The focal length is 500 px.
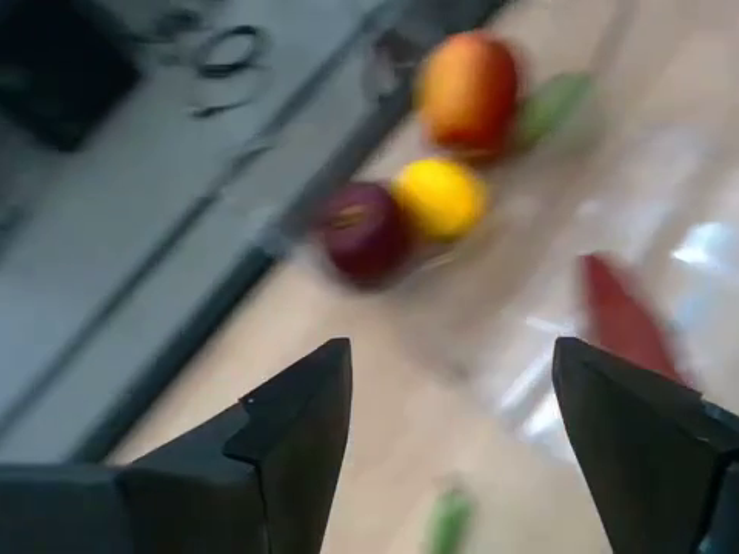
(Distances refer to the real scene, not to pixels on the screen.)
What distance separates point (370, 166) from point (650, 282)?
235mm

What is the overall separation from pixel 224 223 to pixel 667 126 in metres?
1.519

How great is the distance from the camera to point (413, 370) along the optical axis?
1.104 feet

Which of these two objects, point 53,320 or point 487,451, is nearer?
point 487,451

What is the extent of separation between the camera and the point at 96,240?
6.253 feet

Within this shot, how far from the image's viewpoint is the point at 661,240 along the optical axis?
31.1 cm

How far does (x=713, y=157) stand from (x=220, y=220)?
1567mm

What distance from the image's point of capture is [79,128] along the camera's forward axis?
2181 millimetres

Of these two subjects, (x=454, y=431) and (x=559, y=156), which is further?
(x=559, y=156)

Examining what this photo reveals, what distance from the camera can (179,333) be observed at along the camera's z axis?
40.7 cm

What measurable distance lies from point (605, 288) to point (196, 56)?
229.0 centimetres

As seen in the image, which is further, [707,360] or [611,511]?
[707,360]

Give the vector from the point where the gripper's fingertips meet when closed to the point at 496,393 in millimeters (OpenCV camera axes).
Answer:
(62, 53, 202)

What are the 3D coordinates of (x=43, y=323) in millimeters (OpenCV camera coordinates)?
(-1134, 165, 1820)

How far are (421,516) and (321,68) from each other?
181.0 centimetres

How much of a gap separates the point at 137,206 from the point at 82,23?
2.567 feet

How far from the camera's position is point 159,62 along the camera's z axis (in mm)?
2260

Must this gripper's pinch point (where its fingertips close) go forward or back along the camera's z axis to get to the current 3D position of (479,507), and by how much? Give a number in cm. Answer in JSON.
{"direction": "forward", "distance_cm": 17.8}

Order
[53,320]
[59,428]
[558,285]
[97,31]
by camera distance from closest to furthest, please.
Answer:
1. [558,285]
2. [59,428]
3. [53,320]
4. [97,31]

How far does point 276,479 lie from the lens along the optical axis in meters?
0.066

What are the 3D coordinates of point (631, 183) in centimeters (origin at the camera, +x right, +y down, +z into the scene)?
(18.4, -6.5, 33.5)

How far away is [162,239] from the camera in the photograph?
177.3 cm

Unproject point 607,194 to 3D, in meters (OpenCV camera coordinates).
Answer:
(0.167, -0.058, 0.338)

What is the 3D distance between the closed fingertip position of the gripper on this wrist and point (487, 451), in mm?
214

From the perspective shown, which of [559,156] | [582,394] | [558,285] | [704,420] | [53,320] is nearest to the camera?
[704,420]

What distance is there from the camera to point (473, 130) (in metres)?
0.332

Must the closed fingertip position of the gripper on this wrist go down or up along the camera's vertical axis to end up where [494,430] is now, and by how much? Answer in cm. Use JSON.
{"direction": "down", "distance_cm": 7.4}
